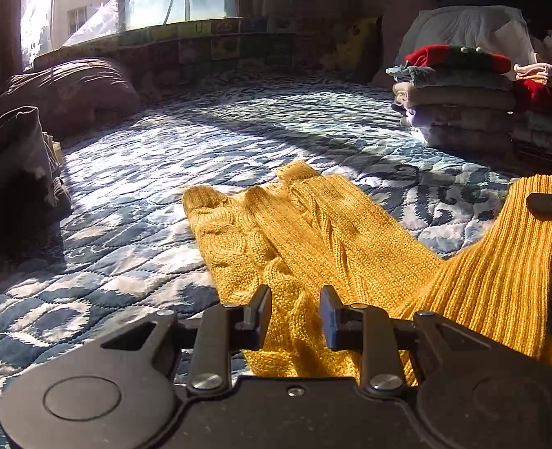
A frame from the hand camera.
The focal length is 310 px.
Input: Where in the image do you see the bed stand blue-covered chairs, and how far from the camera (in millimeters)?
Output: I can't see the bed stand blue-covered chairs here.
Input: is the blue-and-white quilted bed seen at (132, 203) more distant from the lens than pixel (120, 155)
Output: no
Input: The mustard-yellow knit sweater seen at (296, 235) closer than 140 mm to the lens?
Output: no
